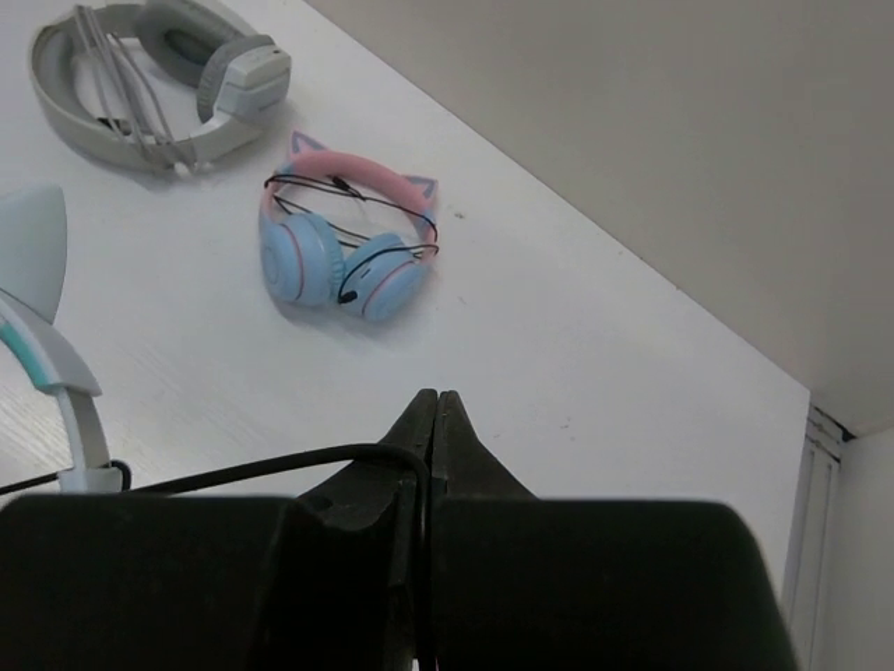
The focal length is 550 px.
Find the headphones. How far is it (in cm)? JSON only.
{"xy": [309, 271], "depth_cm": 46.8}
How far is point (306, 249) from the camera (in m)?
0.466
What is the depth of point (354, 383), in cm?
50.6
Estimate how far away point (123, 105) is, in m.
0.532
